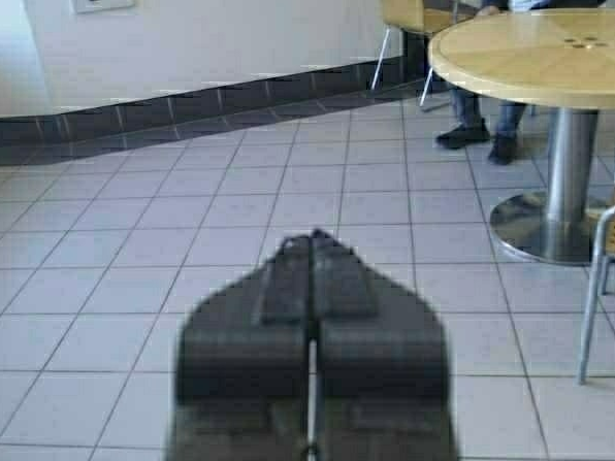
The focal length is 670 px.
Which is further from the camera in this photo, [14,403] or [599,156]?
[599,156]

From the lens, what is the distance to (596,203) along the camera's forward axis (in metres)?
2.263

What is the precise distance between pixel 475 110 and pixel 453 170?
30.9 cm

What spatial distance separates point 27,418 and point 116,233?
86.6 cm

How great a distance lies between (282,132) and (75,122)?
0.976m

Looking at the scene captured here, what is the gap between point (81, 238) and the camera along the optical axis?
8.020 feet

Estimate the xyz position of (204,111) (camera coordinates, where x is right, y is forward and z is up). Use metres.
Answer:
(-0.500, 3.261, 0.579)

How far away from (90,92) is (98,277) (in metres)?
1.242

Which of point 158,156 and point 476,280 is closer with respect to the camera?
point 476,280

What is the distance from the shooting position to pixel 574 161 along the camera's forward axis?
1.983 m

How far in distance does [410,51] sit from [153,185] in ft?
4.944

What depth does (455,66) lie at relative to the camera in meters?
1.809

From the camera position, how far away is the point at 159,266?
2.235 metres

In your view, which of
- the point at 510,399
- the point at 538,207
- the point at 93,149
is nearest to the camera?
the point at 510,399

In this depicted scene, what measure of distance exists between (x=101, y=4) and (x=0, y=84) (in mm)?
594

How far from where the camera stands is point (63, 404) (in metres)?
1.736

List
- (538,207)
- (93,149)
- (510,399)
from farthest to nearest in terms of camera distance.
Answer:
(93,149)
(538,207)
(510,399)

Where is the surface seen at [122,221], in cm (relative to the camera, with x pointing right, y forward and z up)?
(-69.1, 252.4, 3.5)

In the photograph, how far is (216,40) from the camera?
312.3 cm

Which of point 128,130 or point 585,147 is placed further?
point 128,130

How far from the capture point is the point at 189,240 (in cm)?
235.3

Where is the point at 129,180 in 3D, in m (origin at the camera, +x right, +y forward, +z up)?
(-0.741, 2.809, 0.207)

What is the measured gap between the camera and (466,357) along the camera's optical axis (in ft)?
5.591
